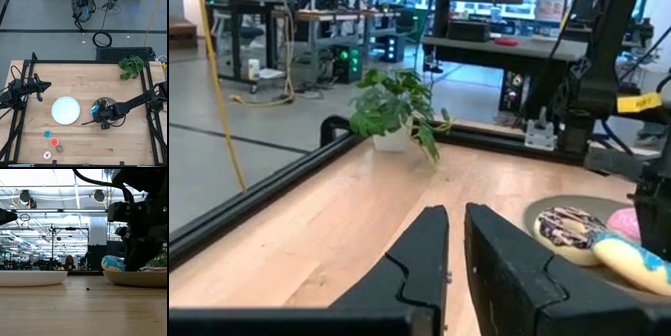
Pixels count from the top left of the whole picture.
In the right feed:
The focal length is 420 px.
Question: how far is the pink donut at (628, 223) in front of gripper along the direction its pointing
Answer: 28.1cm

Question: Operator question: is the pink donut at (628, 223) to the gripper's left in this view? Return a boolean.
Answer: False

